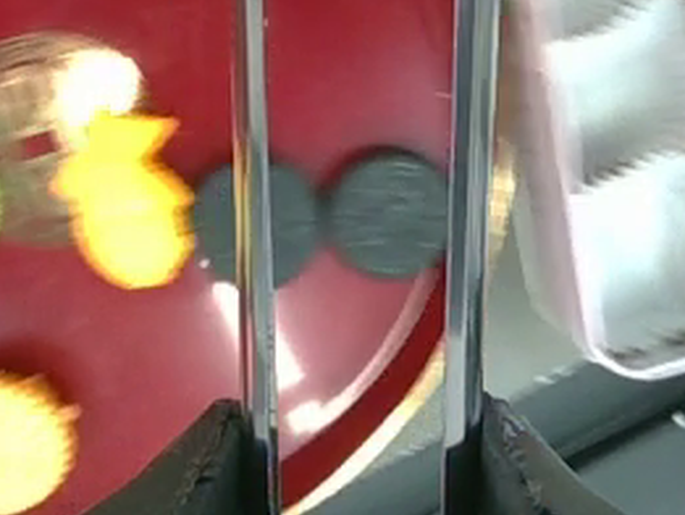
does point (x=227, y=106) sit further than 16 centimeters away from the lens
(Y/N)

Y.

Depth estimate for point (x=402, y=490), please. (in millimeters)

Roughly 405 millimeters from the viewpoint.

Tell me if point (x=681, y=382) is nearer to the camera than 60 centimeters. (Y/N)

Y.

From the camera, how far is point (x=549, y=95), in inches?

Around 12.8 inches.

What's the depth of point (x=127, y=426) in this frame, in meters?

That's 0.369 meters.

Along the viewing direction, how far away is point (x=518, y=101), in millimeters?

Its depth is about 338 millimeters.

